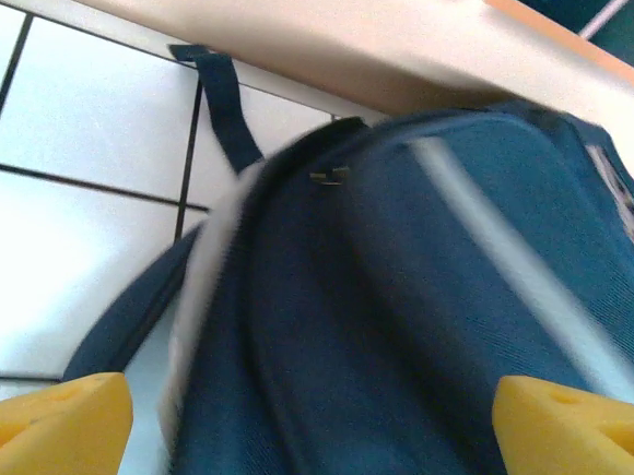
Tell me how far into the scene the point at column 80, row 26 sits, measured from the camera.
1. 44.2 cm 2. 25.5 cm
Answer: 2
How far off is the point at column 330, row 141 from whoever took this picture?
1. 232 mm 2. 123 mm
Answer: 1
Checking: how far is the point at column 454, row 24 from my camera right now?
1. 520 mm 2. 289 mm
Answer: 2
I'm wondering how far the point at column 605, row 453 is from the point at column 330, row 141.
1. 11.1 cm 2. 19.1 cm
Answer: 2
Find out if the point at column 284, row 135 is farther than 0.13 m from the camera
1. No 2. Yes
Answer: 2
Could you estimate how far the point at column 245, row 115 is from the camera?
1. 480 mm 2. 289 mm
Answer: 2
